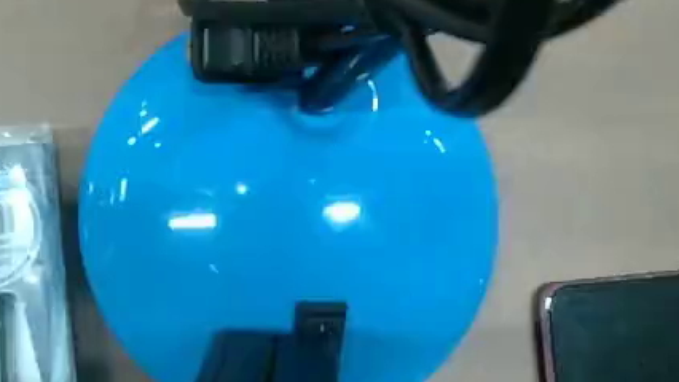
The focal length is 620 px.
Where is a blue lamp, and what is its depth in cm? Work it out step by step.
Position in the image: (278, 217)
Opposite edges: (80, 205), (494, 247)
Size in the image = sqrt((494 - 80)**2 + (247 - 205)**2) = 416 px
Real size ~ 13.6 cm
Distance = focal length * real size / size in the image = 620 * 13.6 / 416 = 20.3 cm
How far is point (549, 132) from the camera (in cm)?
23.2
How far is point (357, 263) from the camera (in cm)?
20.3
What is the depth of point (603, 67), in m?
0.240
